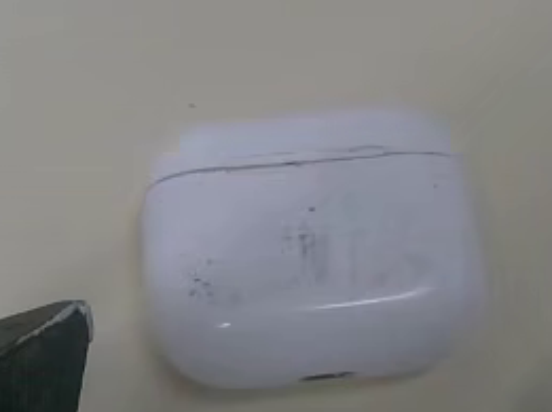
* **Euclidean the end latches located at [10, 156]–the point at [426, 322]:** No end latches in this image
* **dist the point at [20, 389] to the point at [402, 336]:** 1.9 inches
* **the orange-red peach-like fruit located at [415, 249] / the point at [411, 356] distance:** No orange-red peach-like fruit in view
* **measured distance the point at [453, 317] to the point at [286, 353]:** 0.9 inches
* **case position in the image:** [305, 256]
